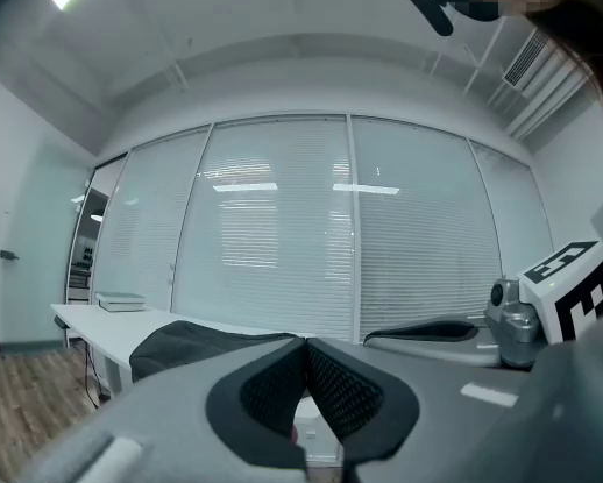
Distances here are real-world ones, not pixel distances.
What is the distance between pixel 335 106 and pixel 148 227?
1764 mm

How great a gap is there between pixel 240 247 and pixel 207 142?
98.4cm

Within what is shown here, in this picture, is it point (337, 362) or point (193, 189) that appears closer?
point (337, 362)

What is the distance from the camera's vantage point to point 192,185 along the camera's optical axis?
1.155m

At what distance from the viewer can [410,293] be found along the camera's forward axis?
2.802 feet

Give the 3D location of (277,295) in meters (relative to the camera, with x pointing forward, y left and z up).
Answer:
(0.920, 0.131, -0.291)

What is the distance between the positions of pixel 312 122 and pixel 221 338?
1.474m

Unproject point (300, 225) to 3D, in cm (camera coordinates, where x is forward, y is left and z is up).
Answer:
(101.3, 0.3, 9.5)

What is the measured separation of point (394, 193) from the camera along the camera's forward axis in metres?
1.015

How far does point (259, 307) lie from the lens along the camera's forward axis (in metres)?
0.910

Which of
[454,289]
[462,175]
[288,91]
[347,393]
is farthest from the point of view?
[288,91]

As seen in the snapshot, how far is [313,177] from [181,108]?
5.884 ft

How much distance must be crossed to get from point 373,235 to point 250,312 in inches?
32.05

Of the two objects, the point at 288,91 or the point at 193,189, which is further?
the point at 288,91

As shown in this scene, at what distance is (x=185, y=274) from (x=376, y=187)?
1.323 m

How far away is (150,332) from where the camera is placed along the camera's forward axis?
0.530 metres

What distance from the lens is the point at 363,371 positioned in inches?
2.38

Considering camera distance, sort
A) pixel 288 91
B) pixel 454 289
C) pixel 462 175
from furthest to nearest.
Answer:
pixel 288 91 > pixel 462 175 > pixel 454 289

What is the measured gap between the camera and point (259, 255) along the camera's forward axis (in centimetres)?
98.6

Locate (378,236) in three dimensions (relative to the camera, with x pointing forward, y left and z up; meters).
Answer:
(0.954, -0.443, 0.030)

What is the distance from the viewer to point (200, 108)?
140.5cm

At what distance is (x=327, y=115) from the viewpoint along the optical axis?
1.226 metres

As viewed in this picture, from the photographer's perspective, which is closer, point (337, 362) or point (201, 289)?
point (337, 362)
